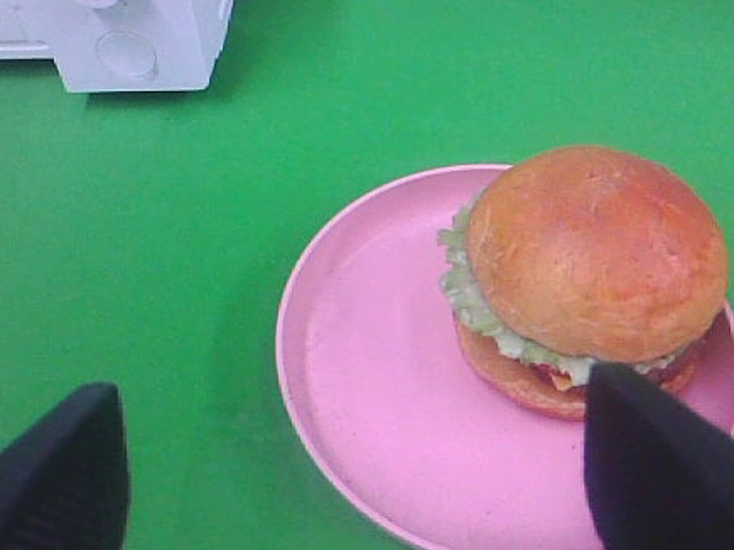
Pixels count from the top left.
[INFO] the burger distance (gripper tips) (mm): 232
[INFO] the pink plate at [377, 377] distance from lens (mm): 406
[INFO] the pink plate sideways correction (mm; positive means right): 22
